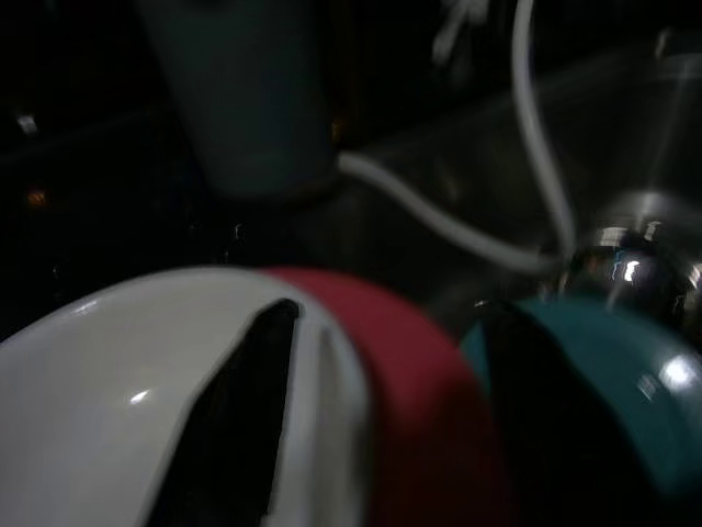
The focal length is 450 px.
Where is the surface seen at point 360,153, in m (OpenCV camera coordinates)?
(0.006, -0.095, 0.408)

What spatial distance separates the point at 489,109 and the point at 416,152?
3.87 inches

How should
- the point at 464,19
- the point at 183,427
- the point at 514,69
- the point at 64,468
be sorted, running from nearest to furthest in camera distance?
the point at 183,427 → the point at 64,468 → the point at 514,69 → the point at 464,19

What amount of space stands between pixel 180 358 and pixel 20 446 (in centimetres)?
6.0

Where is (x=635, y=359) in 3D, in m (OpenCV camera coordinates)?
(0.232, 0.084, 0.369)

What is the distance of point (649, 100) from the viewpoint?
19.95 inches

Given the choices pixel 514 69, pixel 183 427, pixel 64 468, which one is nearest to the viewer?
pixel 183 427

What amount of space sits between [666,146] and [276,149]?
0.469m

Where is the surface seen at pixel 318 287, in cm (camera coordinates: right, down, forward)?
(-1.7, 1.4, 21.2)

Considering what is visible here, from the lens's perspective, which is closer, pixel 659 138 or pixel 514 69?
pixel 514 69

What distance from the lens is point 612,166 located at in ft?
1.780

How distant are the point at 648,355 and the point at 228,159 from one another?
36.7 centimetres

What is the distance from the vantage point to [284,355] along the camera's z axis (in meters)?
0.090

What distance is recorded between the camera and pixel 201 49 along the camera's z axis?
276 millimetres

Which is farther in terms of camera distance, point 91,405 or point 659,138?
point 659,138

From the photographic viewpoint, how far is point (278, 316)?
9.7 centimetres

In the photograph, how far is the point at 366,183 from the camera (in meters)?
0.401

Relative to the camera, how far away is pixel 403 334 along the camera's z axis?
189 mm

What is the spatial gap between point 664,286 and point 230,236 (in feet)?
1.381

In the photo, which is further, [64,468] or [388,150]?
[388,150]

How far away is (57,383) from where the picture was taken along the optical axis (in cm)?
16.9

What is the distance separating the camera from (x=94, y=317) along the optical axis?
17.5cm

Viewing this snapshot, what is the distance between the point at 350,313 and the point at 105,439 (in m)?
0.109
